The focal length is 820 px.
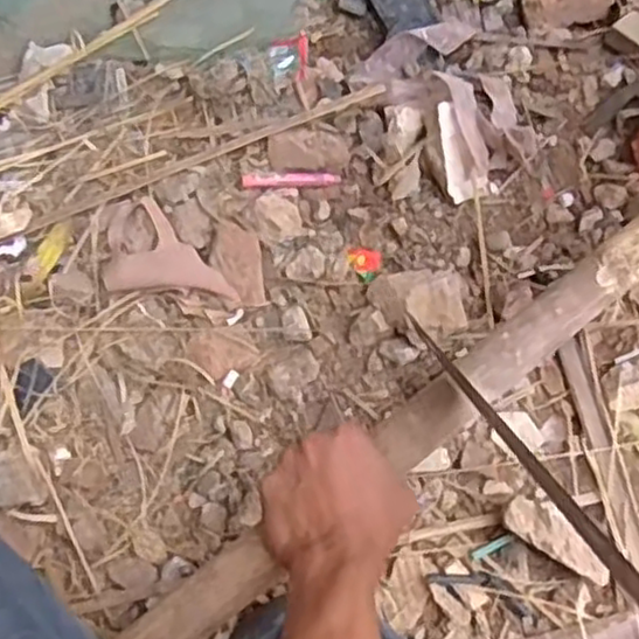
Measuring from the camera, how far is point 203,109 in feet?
2.692

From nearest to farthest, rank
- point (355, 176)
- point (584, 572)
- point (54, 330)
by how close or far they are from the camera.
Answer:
point (584, 572), point (54, 330), point (355, 176)

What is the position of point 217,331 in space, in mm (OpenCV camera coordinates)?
(-92, 11, 745)

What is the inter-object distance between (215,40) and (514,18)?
329 millimetres

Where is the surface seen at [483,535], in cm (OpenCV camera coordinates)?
(14.1, 18.6, 70.3)

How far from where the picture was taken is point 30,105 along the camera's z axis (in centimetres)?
82.6

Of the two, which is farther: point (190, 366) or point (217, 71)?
point (217, 71)

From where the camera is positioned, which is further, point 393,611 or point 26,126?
point 26,126

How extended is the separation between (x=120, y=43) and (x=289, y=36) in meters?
0.174

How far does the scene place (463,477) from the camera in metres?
0.712

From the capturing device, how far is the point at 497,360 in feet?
1.875

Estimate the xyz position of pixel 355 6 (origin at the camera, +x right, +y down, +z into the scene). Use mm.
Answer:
(41, -351, 906)

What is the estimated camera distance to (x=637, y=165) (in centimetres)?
78.0

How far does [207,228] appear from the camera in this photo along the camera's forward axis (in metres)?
0.783

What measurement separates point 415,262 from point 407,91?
18.7cm

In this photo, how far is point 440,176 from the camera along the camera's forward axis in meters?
0.792

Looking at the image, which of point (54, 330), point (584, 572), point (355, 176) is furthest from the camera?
point (355, 176)

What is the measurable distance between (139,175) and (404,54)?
0.315 m

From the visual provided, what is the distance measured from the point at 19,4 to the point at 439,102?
1.426ft

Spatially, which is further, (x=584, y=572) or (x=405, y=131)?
(x=405, y=131)

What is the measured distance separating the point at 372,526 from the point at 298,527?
48 millimetres

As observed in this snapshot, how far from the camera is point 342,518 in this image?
1.747 feet

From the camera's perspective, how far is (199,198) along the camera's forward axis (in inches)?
31.31
